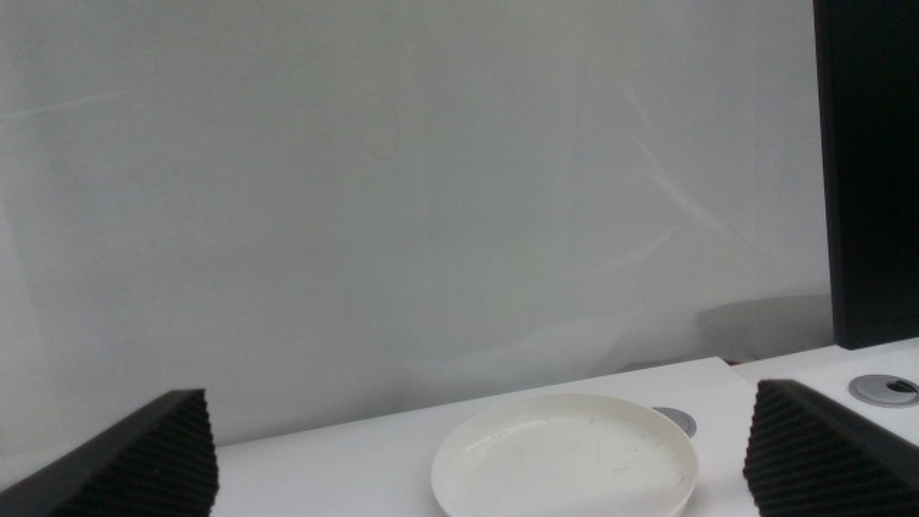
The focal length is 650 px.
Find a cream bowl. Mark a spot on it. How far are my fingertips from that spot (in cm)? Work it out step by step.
Where the fingertips would meet: at (490, 436), depth ≈ 11.9 cm
Cream bowl: at (566, 463), depth ≈ 48.8 cm
Forward = object depth − fingertip depth = 48.8 − 11.9 = 36.9 cm
Right of the fingertips ≈ 8.0 cm
Down from the fingertips ≈ 11.9 cm
Total distance = √(forward² + right² + down²) = √(36.9² + 8.0² + 11.9²) = 39.6 cm
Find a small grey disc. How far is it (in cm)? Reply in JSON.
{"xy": [883, 387], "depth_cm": 55.9}
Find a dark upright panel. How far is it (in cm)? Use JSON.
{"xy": [869, 171], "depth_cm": 41.4}
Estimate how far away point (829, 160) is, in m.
0.417
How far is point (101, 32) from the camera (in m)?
0.506
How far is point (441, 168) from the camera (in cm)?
58.2
